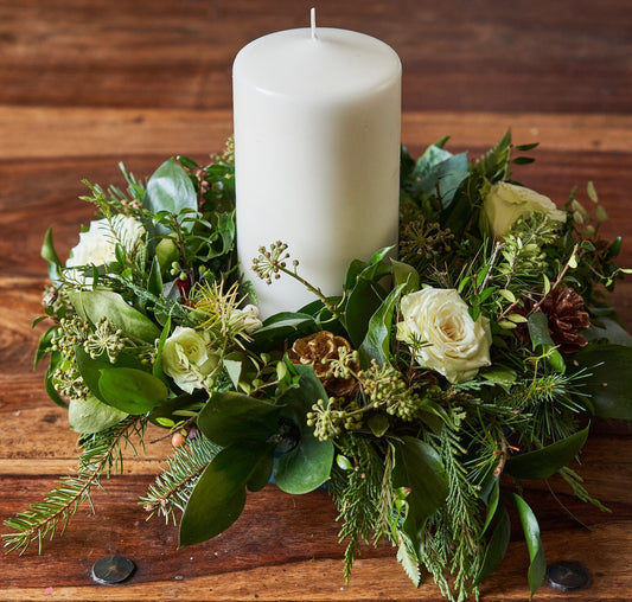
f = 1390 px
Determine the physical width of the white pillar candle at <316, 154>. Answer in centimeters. Roughly 7.5 cm
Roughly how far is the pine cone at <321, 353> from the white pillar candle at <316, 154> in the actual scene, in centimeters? Roughly 9.0 cm
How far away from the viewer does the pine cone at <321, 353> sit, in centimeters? Roughly 63.5 cm
